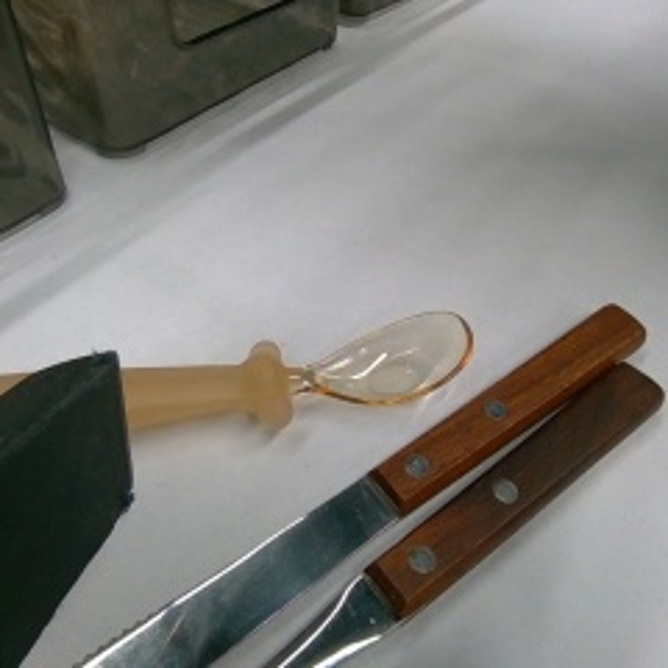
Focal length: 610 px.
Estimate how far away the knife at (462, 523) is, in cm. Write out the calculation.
Actual size ≈ 1.3 cm
Edges: (447, 505), (486, 552)
Size in pixels = √((486 - 447)² + (552 - 505)²) = 61 px
Depth = focal length × actual size / size in pixels = 610 × 1.3 / 61 = 13.0 cm
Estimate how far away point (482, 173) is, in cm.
25.1
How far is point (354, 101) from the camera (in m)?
0.280
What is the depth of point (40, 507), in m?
0.069
